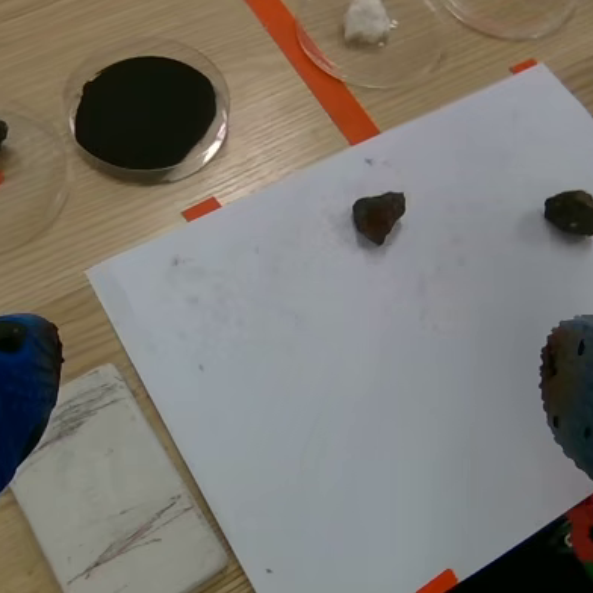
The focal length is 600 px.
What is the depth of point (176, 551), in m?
0.241
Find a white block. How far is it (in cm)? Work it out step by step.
Location: (118, 506)
Endpoints: (39, 544), (172, 464)
Size in the image = √((172 - 39)² + (544 - 464)²) = 155 px
Real size ≈ 6.2 cm
Distance = focal length · real size / size in the image = 600 · 6.2 / 155 = 24.0 cm
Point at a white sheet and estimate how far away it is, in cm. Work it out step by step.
Location: (398, 369)
Endpoints: (342, 151), (544, 524)
Size in the image = √((544 - 342)² + (524 - 151)²) = 424 px
Real size ≈ 21.4 cm
Distance = focal length · real size / size in the image = 600 · 21.4 / 424 = 30.3 cm
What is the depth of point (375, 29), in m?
0.346
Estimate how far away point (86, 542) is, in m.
0.241
